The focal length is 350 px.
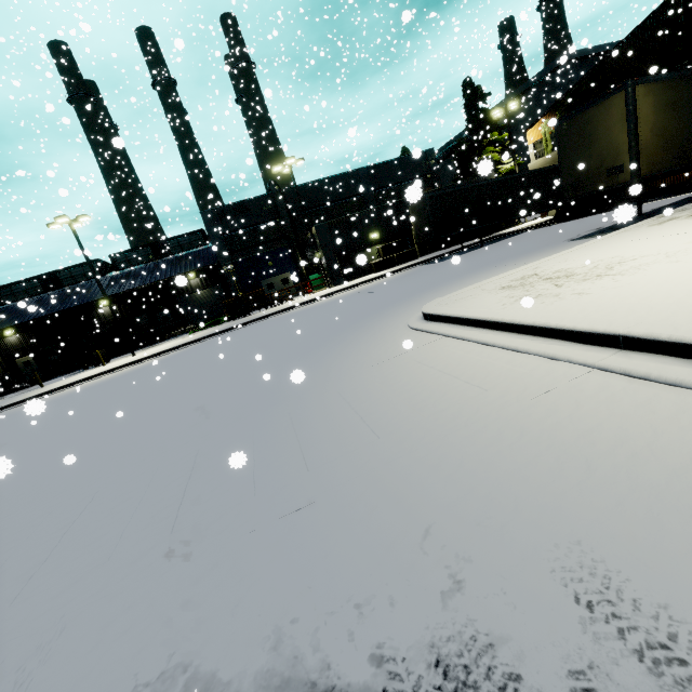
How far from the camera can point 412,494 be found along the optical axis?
9.11ft

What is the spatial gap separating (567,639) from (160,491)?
423 centimetres

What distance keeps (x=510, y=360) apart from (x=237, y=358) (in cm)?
925

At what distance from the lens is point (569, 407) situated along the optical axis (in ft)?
10.6

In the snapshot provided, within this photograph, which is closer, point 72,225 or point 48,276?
point 72,225

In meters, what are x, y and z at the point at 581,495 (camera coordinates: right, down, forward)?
(1.54, 0.98, 2.26)

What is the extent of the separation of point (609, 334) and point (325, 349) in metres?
5.96

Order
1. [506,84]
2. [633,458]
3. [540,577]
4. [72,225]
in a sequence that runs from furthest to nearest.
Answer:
1. [506,84]
2. [72,225]
3. [633,458]
4. [540,577]

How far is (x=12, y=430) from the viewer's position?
1216 centimetres

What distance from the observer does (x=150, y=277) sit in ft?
113

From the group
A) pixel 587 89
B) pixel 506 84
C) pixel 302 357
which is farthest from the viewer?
pixel 506 84

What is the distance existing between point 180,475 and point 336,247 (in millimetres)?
25446

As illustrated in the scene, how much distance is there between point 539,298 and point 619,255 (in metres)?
2.85

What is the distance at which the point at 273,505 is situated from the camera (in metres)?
3.23

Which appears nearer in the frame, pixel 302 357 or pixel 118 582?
pixel 118 582

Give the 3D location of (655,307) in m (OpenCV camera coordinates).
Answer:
(3.68, -0.46, 4.11)

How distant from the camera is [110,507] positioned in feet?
13.8

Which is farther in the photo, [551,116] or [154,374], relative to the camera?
[551,116]

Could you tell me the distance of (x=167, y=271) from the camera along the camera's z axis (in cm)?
3475

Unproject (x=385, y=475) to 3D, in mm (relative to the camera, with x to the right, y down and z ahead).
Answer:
(356, 1167, 3125)

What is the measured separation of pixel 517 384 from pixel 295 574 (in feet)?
9.90

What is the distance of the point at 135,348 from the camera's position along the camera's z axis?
33.5m

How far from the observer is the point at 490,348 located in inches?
207
